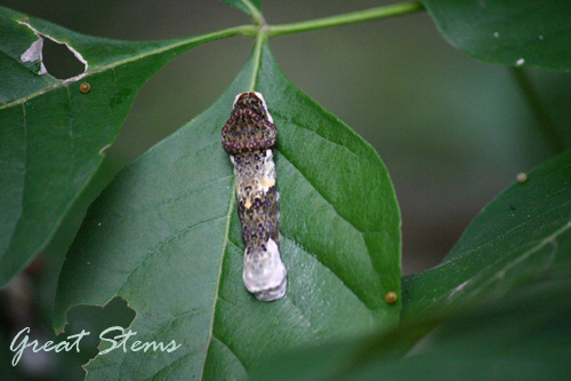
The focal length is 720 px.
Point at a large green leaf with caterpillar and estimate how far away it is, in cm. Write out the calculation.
Position in the image: (202, 243)
Edge pixels: (55, 318), (391, 184)
Size in the image = √((391 − 55)² + (318 − 184)²) = 362 px
Physical size ≈ 4.8 cm
Distance = focal length × physical size / size in the image = 720 × 4.8 / 362 = 9.5 cm
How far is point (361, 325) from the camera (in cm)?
8.8
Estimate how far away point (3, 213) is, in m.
0.089
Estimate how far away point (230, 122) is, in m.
0.102
